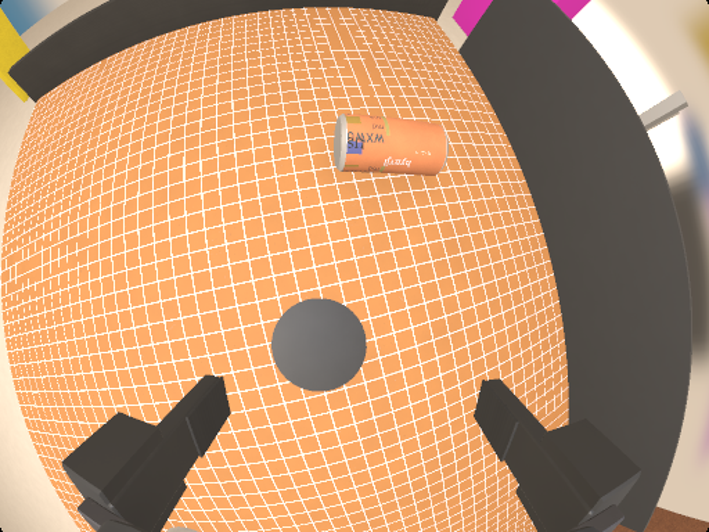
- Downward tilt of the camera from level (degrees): 76
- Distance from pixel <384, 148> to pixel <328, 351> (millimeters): 216
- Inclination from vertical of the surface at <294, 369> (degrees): 90
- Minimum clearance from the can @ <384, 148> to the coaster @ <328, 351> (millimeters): 138
